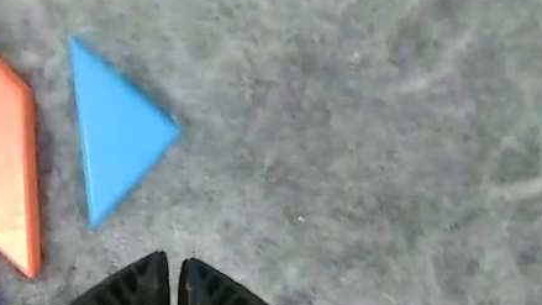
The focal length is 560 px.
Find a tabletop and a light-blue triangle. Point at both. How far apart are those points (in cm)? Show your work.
Tabletop: at (399, 73), depth ≈ 13.9 cm
Light-blue triangle: at (116, 129), depth ≈ 13.4 cm
Offset in the image plane ≈ 7.1 cm
Depth offset = 13.9 - 13.4 = 0.5 cm
Total distance = sqrt(offset in the image plane^2 + depth offset^2) = sqrt(7.1^2 + 0.5^2) = 7.1 cm
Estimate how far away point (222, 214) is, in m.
0.147
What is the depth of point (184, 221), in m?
0.148
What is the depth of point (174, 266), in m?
0.151
